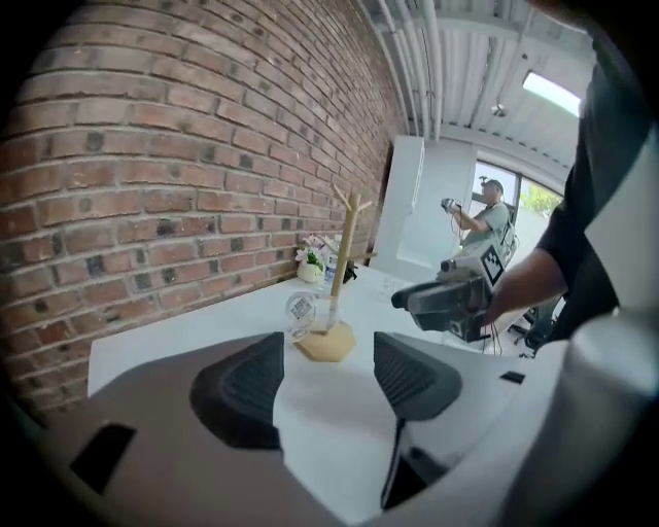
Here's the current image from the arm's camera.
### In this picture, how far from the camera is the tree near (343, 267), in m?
I'd say 0.318 metres.

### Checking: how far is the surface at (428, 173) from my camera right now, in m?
Close to 1.978 metres.

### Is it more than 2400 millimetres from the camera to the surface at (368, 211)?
no

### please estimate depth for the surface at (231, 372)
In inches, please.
Depth: 1.9 inches.

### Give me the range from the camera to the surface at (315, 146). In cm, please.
Around 54.6 centimetres.

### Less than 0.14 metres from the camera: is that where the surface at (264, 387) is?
yes

